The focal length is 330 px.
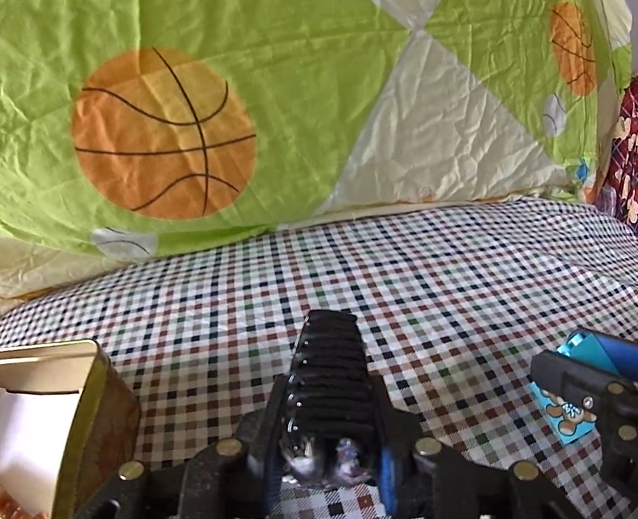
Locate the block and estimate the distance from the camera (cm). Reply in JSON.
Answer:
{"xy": [565, 416], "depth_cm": 10.5}

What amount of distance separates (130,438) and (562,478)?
0.235 metres

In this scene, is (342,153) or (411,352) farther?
(342,153)

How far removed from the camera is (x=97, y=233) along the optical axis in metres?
0.255

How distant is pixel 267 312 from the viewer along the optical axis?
9.25 inches

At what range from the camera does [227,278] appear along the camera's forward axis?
27.3 cm

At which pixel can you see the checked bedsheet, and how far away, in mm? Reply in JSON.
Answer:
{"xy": [445, 285], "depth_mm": 249}

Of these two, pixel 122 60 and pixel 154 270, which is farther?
pixel 154 270

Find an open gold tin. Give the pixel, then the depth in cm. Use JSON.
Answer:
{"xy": [93, 418], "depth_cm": 11.2}

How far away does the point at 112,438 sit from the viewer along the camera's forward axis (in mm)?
121

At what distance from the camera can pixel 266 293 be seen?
0.254 meters

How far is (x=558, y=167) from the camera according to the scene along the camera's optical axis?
0.383 meters

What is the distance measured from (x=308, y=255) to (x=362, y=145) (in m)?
0.117

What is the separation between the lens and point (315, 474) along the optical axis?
0.068m

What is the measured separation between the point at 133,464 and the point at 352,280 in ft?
0.707

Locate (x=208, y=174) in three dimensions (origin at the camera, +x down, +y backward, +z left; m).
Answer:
(-0.074, -0.259, 0.093)

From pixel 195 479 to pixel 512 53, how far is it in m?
0.460

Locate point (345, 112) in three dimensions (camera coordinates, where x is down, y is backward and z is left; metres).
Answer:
(-0.134, -0.274, -0.022)

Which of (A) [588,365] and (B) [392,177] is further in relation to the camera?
(B) [392,177]

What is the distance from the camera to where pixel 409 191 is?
1.132 ft
